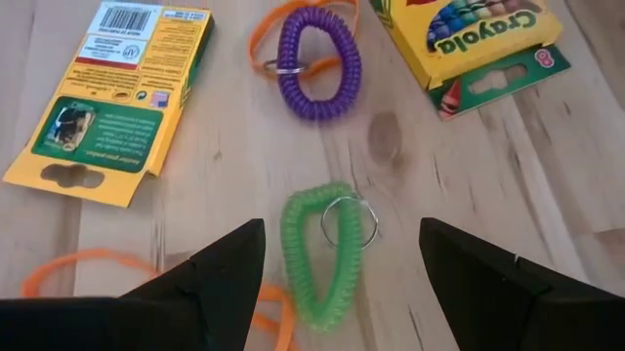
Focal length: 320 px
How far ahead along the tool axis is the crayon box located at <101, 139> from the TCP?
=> about 2 in
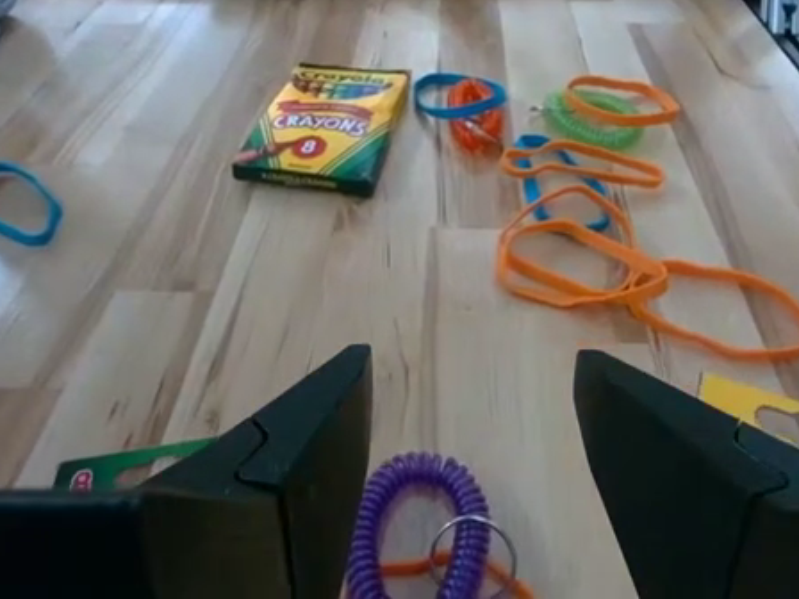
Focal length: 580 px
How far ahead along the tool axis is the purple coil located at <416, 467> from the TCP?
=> about 2 in
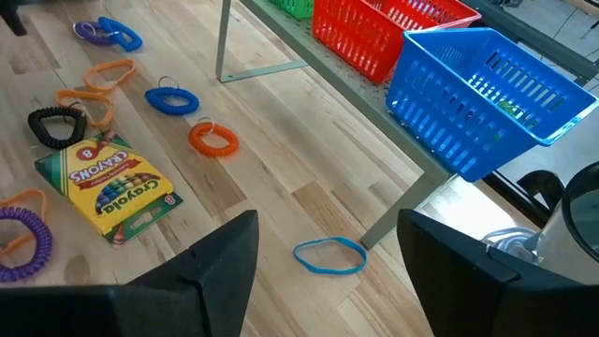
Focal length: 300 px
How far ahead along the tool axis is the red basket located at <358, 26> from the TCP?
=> about 7 in
